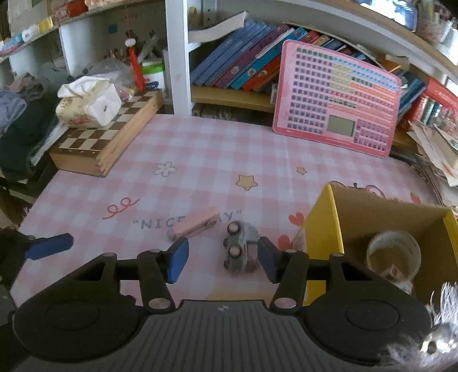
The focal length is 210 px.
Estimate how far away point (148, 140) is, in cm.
41.5
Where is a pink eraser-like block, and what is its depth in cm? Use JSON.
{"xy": [195, 223], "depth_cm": 26.4}
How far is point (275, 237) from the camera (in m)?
0.279
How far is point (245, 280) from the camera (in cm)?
23.9
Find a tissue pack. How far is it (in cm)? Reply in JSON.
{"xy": [88, 106], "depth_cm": 31.1}
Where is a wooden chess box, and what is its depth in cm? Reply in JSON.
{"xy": [105, 143], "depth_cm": 33.1}
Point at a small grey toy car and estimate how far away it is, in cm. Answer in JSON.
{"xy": [240, 249], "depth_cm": 22.3}
